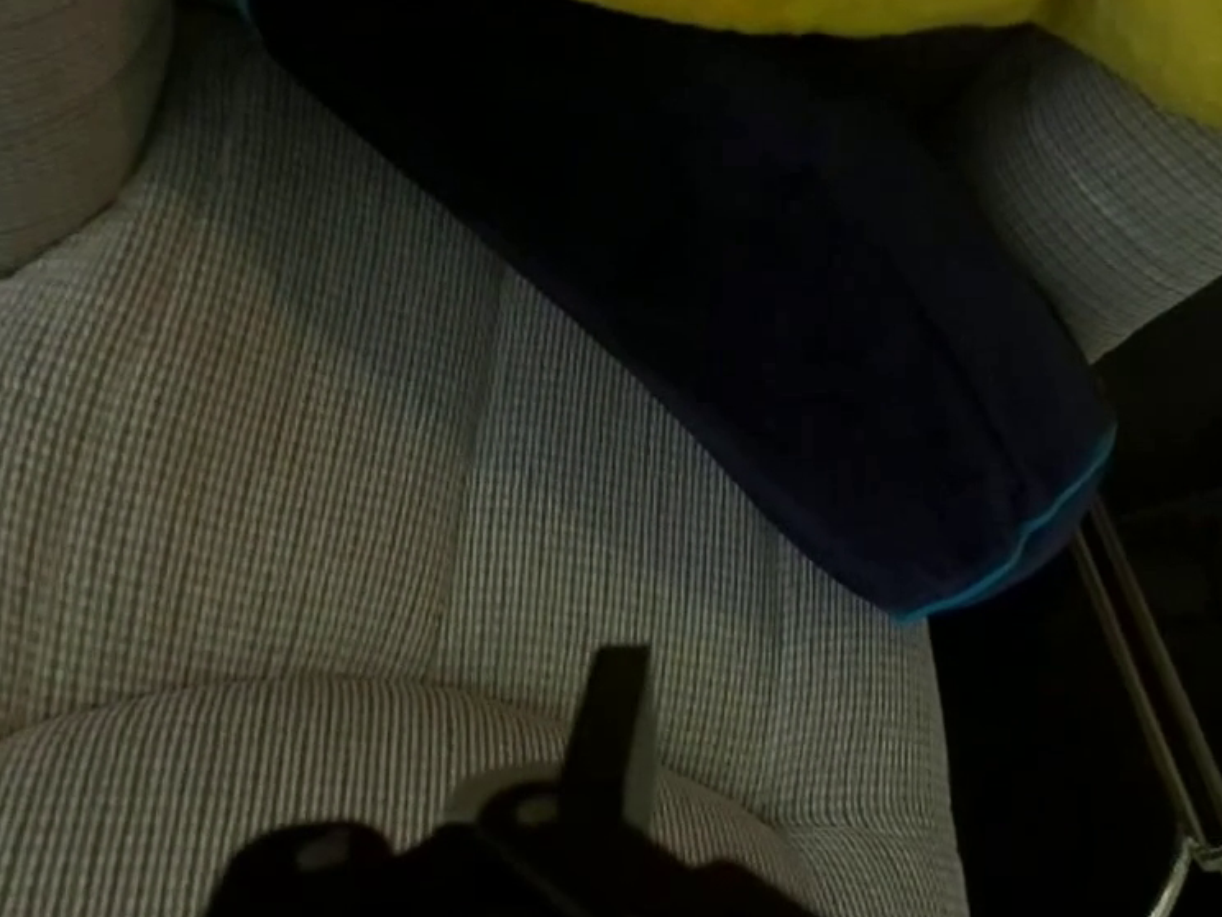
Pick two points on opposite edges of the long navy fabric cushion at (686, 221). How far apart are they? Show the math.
Actual size ≈ 16.3 cm
Opposite edges: (586, 329), (835, 63)
Size in pixels = √((835 - 586)² + (329 - 63)²) = 364 px
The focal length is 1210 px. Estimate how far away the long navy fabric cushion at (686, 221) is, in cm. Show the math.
Distance from the camera = focal length × actual size / size in pixels = 1210 × 16.3 / 364 = 54.2 cm
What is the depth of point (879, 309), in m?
0.55
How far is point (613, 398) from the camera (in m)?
0.64
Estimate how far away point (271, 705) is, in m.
0.49
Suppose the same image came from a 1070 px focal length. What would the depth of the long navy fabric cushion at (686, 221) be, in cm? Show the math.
Distance from the camera = focal length × actual size / size in pixels = 1070 × 16.3 / 364 = 47.9 cm
